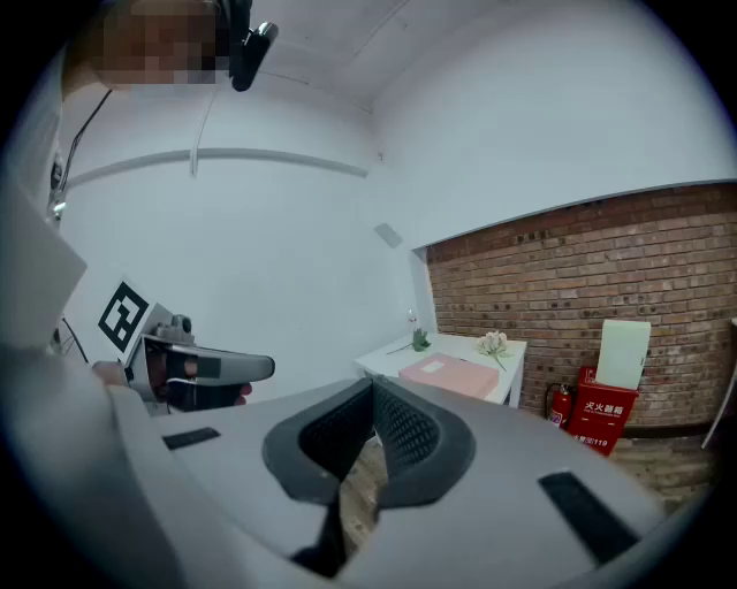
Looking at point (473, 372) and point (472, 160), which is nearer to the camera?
point (473, 372)

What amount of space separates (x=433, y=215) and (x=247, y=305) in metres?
1.32

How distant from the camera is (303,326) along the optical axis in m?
1.01

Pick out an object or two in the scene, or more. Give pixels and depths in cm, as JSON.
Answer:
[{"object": "pink folder", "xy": [450, 376], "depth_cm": 57.4}]

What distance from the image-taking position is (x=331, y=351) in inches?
42.65

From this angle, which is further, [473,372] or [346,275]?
[346,275]

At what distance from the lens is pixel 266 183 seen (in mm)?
942

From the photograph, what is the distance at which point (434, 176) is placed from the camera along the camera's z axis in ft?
3.39

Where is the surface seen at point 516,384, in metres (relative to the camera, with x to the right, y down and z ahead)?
(0.833, 0.491, 0.750)

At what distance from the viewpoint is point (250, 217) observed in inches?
34.83

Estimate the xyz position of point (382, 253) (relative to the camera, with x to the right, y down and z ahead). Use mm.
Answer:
(113, -366, 1399)

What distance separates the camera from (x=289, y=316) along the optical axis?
97.1 centimetres

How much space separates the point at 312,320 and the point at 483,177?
4.406 ft

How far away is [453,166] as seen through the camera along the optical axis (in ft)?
2.98

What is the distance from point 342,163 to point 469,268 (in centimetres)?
128.8

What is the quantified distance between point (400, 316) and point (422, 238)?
25.54 inches

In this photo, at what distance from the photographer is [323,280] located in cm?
110.6

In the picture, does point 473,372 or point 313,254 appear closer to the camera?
point 473,372
